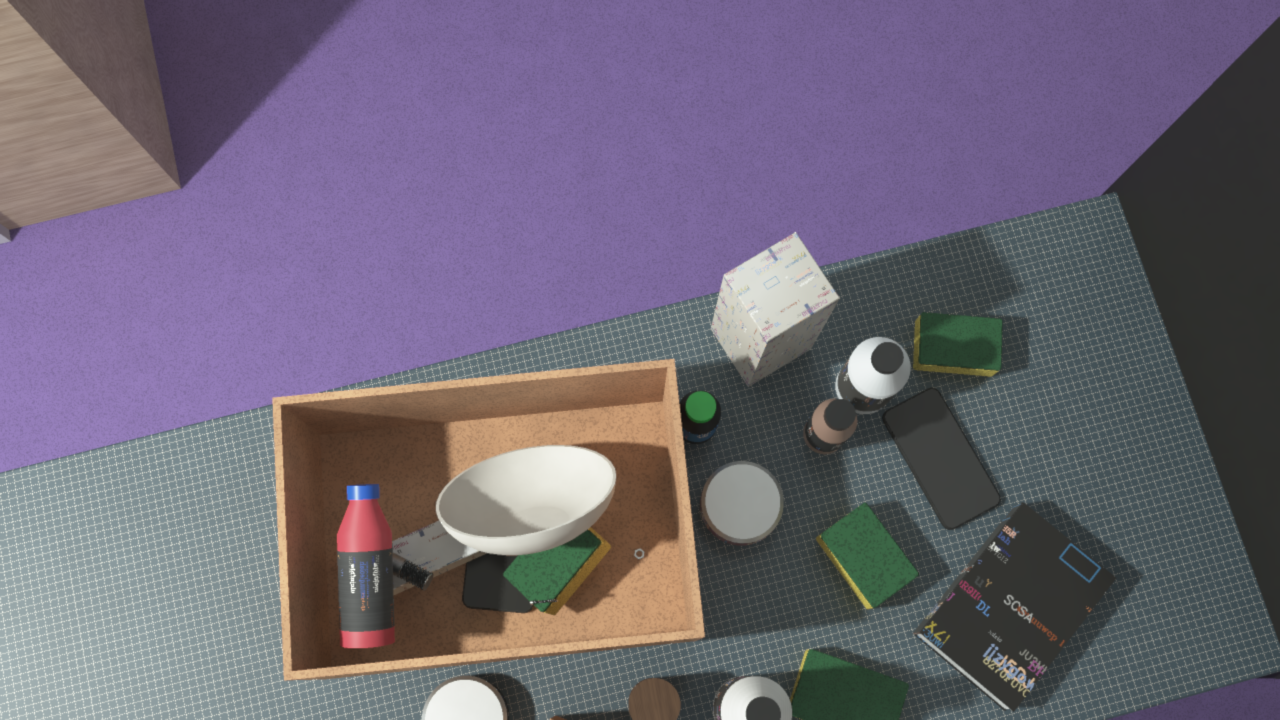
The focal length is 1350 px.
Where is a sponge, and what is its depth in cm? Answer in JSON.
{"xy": [867, 556], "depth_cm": 136.6}
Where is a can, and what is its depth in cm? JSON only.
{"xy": [741, 503], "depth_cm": 138.2}
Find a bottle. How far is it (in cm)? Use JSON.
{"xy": [873, 374], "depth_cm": 132.7}
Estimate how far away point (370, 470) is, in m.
1.418
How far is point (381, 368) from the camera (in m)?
2.263
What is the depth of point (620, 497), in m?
1.414
